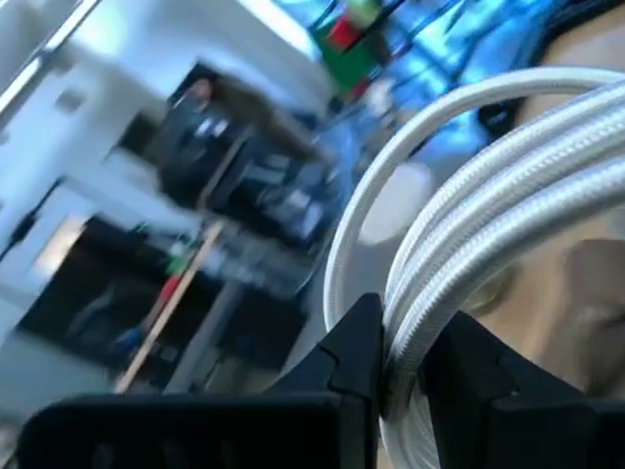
please estimate depth for pixel (556, 323)
0.37 m.

which one is more distant pixel (425, 443) or pixel (168, 388)
Pixel (168, 388).

depth of pixel (1, 401)
3.32 m.

